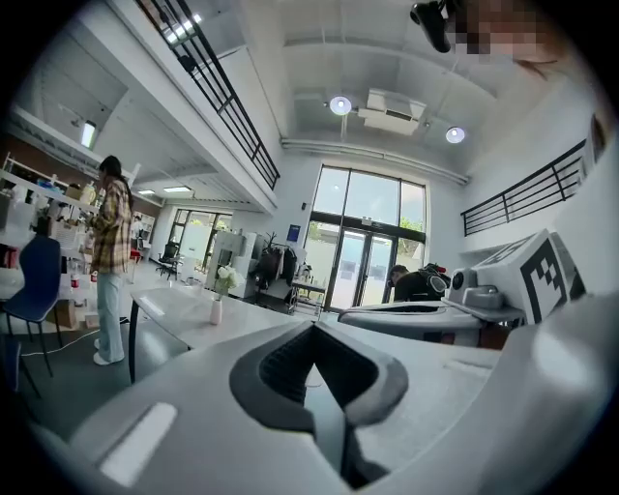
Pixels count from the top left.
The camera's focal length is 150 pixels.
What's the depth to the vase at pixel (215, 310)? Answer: Approximately 606 mm
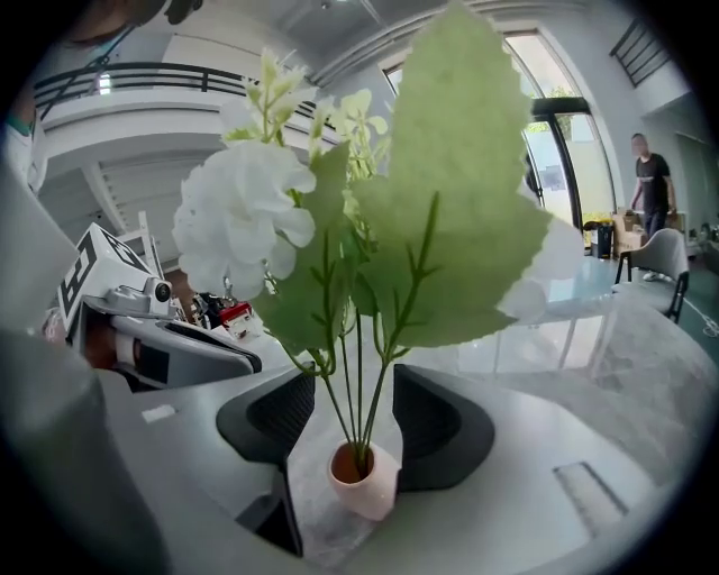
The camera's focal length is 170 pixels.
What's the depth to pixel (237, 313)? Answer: Approximately 2993 mm
